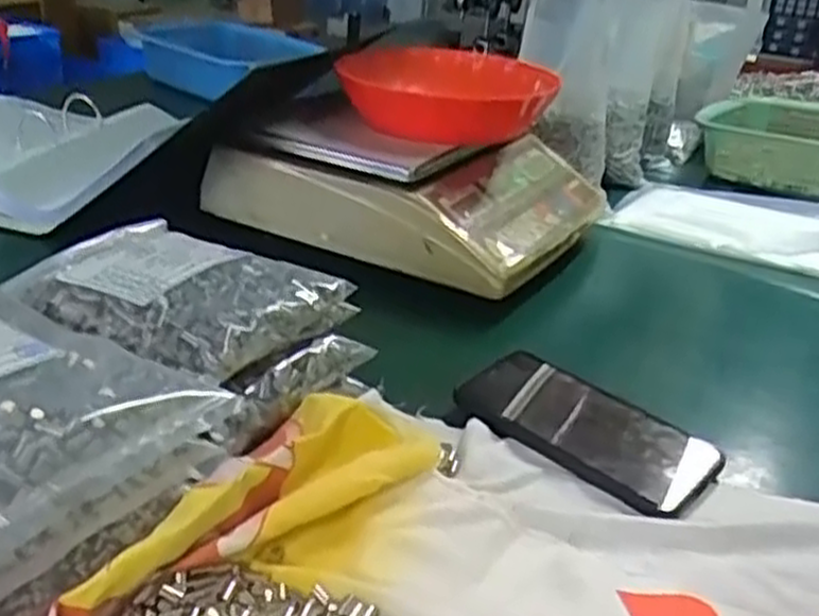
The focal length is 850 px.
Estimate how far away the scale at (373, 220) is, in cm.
85.8
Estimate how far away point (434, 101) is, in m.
0.793
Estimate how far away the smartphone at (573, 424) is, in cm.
54.5
